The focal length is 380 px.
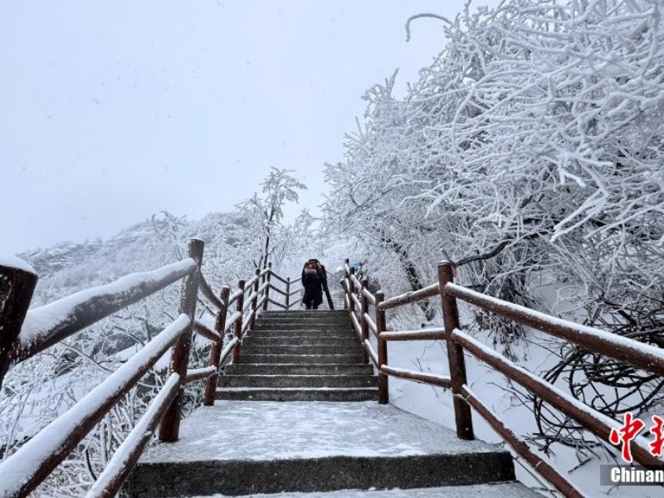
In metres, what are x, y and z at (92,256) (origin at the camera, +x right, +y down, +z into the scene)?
(-21.96, 0.72, 35.17)

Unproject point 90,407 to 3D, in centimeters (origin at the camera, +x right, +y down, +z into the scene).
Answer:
(-74, 48, 117)

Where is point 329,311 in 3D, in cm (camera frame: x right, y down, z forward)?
(-5, 149, 913)

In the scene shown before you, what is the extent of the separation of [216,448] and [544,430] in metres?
2.94

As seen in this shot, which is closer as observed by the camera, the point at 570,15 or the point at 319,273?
the point at 570,15

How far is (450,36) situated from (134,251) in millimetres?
33213

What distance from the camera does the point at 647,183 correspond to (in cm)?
318

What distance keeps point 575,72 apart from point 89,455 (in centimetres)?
604

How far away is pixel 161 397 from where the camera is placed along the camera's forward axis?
2041 millimetres

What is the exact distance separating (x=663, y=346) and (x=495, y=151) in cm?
208

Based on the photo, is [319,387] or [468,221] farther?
[468,221]

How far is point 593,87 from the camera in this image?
8.49 ft

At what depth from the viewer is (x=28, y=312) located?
920 mm

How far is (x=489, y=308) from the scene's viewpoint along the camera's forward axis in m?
2.31

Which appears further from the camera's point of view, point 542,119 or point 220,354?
point 220,354

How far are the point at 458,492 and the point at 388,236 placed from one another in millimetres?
6223

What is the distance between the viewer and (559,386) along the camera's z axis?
14.3ft

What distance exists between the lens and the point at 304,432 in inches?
111

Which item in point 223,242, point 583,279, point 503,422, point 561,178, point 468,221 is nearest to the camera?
point 503,422

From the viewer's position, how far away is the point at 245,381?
4705 millimetres

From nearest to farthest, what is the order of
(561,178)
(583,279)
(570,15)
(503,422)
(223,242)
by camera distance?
1. (503,422)
2. (561,178)
3. (570,15)
4. (583,279)
5. (223,242)

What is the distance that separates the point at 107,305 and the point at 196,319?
61.0 inches

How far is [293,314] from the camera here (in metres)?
9.22
